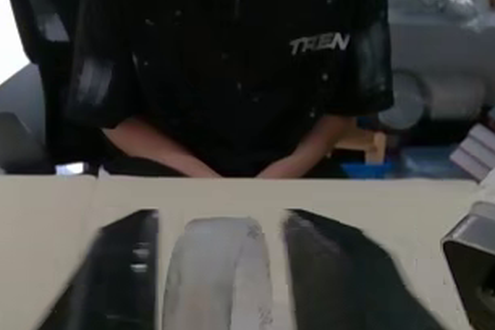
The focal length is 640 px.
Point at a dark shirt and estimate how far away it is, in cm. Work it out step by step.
Pixel: (232, 63)
Endpoints: (76, 49), (386, 23)
Size in pixels = sqrt((386 - 76)**2 + (49 - 23)**2) = 311 px
Actual size ~ 45.3 cm
Depth = focal length * actual size / size in pixels = 640 * 45.3 / 311 = 93.2 cm
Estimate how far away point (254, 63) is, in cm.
91.6
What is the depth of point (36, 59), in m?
1.187
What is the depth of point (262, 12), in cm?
88.2
